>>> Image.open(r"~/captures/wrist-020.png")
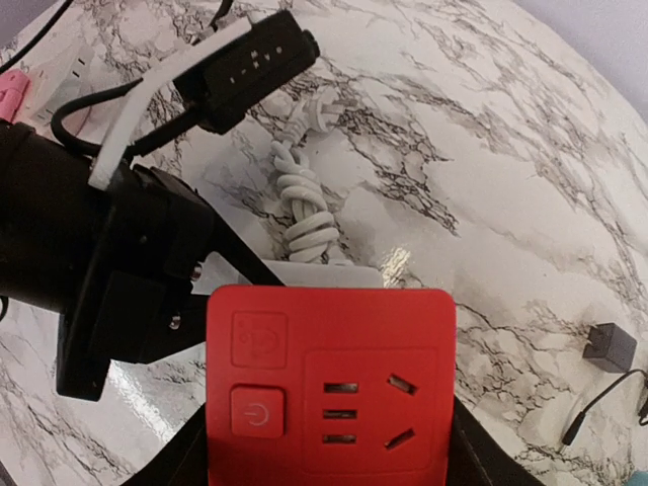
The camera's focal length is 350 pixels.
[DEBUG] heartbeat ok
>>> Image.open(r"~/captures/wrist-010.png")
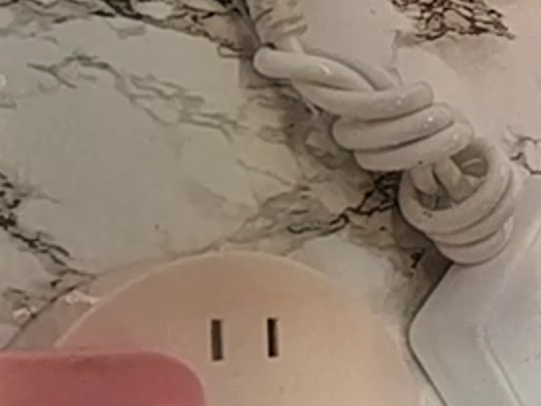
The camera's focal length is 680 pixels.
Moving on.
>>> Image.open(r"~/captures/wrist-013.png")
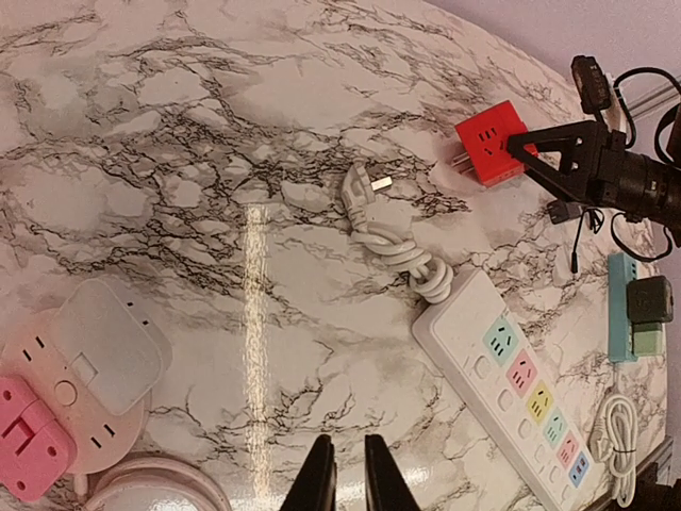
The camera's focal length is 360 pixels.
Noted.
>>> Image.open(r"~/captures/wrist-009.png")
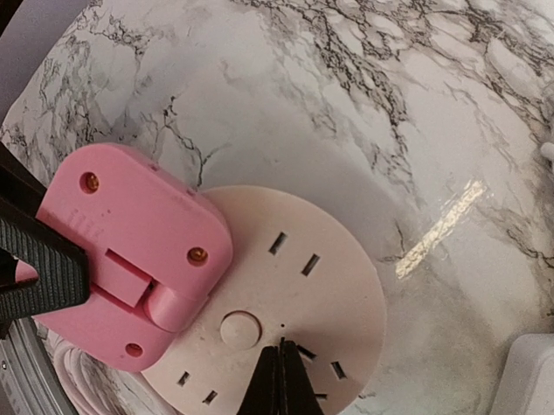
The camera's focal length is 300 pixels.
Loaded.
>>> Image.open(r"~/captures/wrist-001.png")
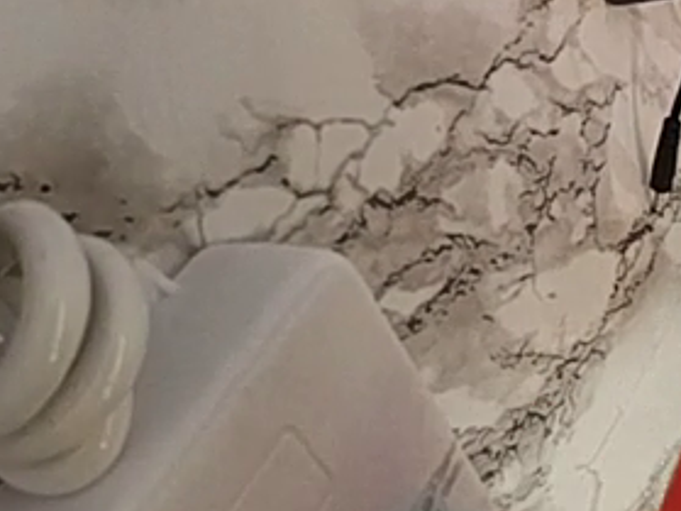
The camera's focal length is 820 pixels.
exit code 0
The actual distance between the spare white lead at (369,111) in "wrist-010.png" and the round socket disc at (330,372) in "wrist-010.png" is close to 6.6 cm.
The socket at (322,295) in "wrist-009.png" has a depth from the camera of 9.3 cm.
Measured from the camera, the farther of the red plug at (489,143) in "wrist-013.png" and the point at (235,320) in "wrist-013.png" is the red plug at (489,143) in "wrist-013.png".
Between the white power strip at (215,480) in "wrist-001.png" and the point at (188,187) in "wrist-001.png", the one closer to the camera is the white power strip at (215,480) in "wrist-001.png".
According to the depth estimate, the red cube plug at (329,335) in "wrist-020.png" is 7.5 cm from the camera.
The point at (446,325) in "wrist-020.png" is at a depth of 7.6 cm.
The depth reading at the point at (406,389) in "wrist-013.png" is 27.1 cm.
